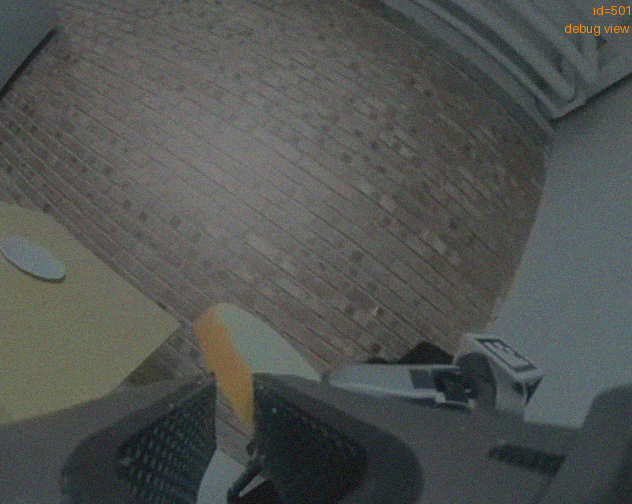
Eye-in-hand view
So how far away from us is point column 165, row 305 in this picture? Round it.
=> The depth is 89 centimeters.
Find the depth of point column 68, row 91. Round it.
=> I'd say 82 centimeters.
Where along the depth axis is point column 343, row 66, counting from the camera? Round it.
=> About 111 centimeters.
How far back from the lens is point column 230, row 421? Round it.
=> Looks like 93 centimeters.
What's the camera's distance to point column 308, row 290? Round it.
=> The depth is 100 centimeters.
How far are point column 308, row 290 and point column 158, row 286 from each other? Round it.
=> 57 centimeters
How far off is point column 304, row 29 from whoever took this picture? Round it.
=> I'd estimate 109 centimeters.
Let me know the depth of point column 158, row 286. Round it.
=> Around 88 centimeters.
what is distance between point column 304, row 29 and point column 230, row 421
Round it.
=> Somewhere around 179 centimeters.
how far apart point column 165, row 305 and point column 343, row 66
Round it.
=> Just about 129 centimeters.
